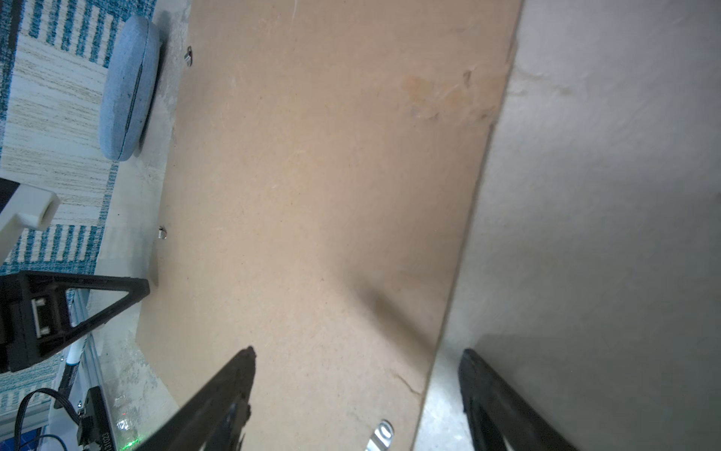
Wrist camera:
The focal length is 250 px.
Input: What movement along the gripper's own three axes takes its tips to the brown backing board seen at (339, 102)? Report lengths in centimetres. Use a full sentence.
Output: My fingers reach the brown backing board seen at (339, 102) once I move 0.8 centimeters to the left, 8.0 centimeters up and 9.2 centimeters forward.
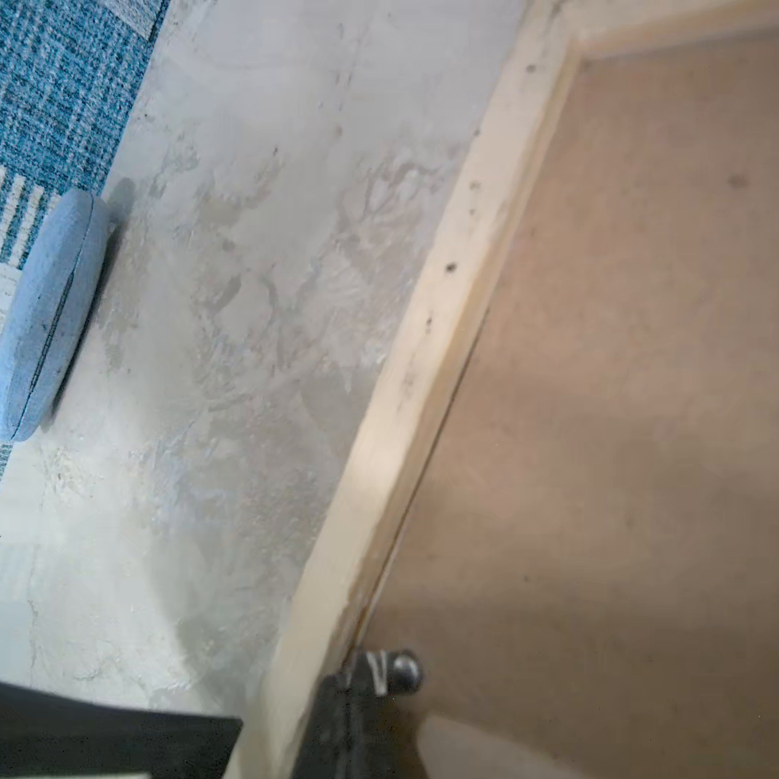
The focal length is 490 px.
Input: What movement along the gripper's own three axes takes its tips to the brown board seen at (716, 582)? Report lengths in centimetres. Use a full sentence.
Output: My fingers reach the brown board seen at (716, 582) once I move 5.0 centimeters to the right, 4.2 centimeters up and 1.3 centimeters back.
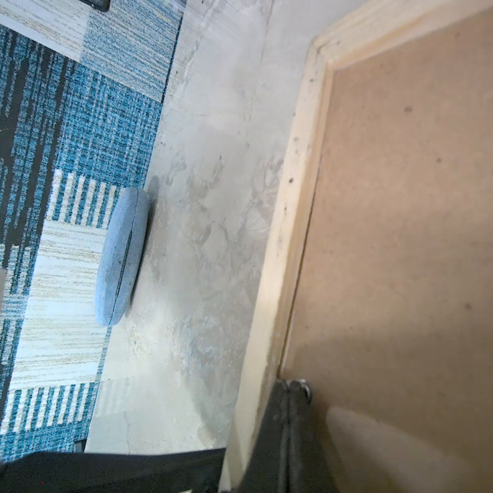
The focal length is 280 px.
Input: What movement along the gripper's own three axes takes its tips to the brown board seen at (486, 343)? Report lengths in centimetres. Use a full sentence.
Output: My fingers reach the brown board seen at (486, 343) once I move 4.7 centimeters to the right, 4.0 centimeters up and 1.5 centimeters back.
